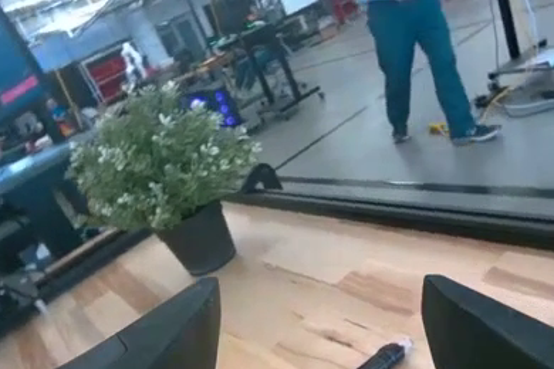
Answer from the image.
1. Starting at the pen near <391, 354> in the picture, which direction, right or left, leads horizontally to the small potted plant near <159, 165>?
left
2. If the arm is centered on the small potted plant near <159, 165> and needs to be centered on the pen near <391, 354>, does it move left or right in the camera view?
right
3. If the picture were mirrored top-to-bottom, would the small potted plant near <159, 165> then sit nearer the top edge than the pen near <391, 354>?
no
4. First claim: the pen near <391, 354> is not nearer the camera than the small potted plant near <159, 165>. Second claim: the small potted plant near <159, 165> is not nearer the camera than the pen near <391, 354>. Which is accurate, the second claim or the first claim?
the second claim
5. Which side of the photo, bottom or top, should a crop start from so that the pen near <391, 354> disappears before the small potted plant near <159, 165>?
bottom
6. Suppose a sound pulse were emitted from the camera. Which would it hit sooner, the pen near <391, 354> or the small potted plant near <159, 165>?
the pen
